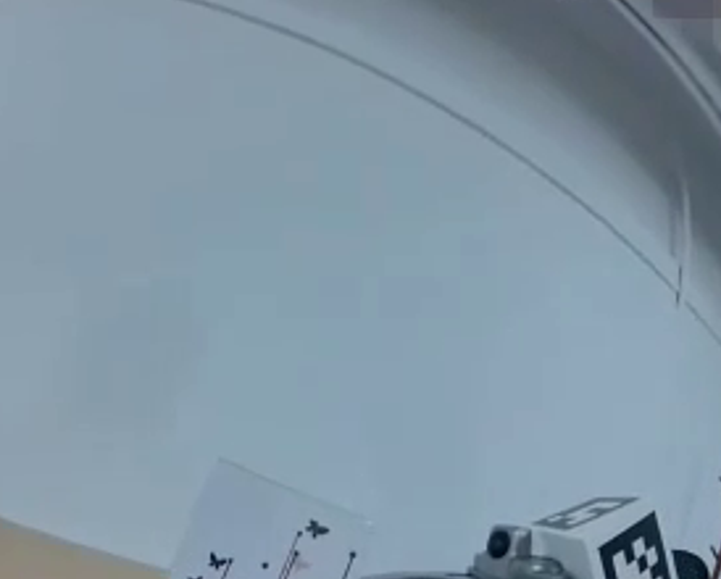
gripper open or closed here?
can't tell, jaws not clearly visible
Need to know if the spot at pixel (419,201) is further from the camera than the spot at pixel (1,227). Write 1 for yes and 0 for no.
1
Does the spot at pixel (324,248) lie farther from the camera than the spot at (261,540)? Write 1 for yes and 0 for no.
1
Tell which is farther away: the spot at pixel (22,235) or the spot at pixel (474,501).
the spot at pixel (474,501)
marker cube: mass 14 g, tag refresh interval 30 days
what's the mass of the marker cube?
The marker cube's mass is 14 g.
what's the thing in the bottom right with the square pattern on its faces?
It's a white cube with black-and-white fiducial markers on its faces.
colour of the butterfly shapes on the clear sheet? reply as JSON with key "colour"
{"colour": "black"}
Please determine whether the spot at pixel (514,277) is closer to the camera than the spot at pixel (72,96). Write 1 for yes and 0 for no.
0
